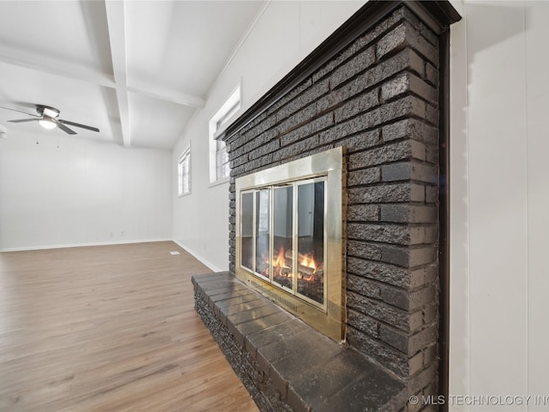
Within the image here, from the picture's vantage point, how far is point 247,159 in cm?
197

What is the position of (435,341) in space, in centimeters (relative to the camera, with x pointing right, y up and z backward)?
(66, -55, -93)

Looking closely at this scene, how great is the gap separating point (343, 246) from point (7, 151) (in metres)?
7.43

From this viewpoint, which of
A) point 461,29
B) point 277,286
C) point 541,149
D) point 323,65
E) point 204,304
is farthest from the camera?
point 204,304

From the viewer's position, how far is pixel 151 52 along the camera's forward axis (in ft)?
8.06

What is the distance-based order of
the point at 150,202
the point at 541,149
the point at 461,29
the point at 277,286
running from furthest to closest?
the point at 150,202 > the point at 277,286 > the point at 461,29 > the point at 541,149

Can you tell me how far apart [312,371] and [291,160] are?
1.07 meters

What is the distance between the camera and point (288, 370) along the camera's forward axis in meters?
0.91

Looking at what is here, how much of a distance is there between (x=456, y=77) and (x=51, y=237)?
7574 mm

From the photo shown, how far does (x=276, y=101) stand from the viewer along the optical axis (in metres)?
1.54

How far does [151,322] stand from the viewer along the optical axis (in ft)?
6.32

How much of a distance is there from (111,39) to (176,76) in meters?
0.92

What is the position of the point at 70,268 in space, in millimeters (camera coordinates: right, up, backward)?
(-3169, -978, -3610)

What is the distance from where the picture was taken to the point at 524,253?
739 mm

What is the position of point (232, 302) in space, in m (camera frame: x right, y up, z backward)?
(-0.29, -0.66, -1.58)

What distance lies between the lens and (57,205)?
550 cm

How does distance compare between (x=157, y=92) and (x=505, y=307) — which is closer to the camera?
(x=505, y=307)

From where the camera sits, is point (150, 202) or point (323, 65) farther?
point (150, 202)

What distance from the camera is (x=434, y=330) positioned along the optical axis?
0.93 meters

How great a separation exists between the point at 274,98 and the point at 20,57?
118 inches

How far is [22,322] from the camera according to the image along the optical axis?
194 centimetres

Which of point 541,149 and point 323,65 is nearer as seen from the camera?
point 541,149

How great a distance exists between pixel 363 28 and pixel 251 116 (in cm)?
102
